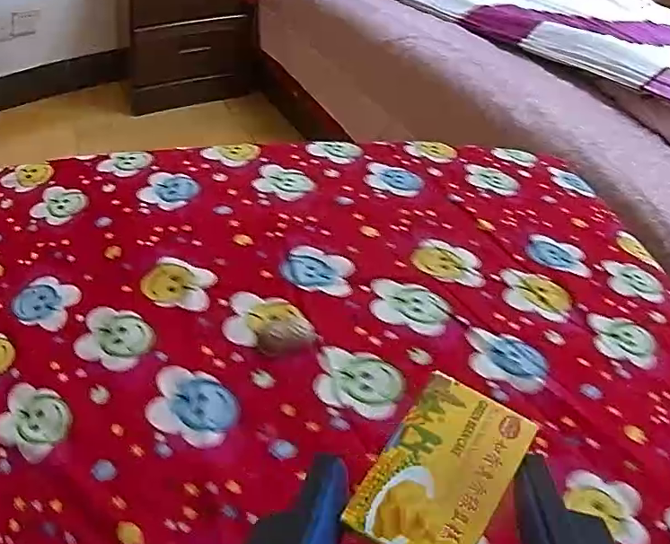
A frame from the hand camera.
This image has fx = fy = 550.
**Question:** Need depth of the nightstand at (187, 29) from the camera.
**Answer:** About 60.6 inches

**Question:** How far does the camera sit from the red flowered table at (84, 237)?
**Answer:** About 11.7 inches

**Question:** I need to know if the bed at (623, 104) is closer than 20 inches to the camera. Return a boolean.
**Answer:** False

